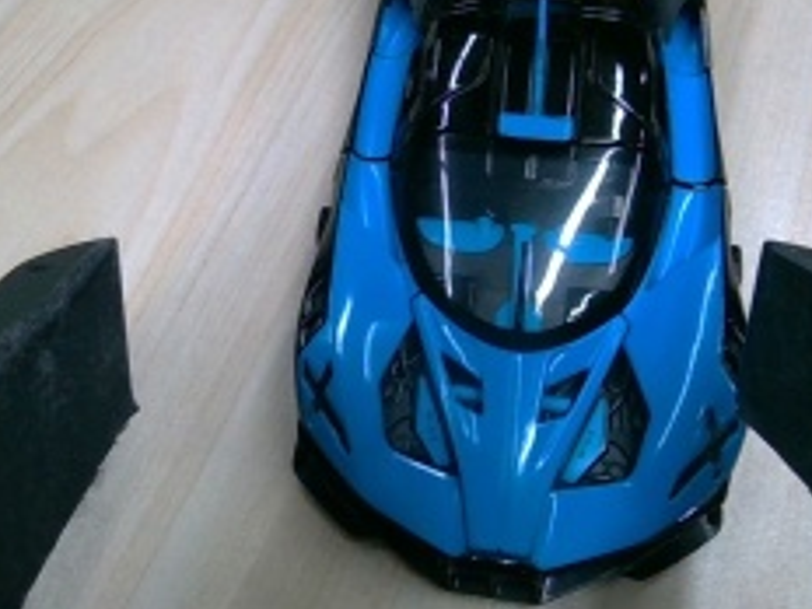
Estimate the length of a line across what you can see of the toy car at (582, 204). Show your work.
True size ≈ 5.9 cm
Endpoints: (334, 204), (726, 204)
Size in pixels = 726 − 334 = 392 px
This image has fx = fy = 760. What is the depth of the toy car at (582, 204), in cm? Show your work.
Depth = focal length × true size ÷ size in pixels = 760 × 5.9 ÷ 392 = 11.4 cm
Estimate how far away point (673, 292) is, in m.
0.103
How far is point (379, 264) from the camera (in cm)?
12.2
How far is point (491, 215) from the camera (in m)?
0.123
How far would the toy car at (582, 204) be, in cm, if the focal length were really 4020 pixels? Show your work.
Depth = focal length × true size ÷ size in pixels = 4020 × 5.9 ÷ 392 = 60.5 cm
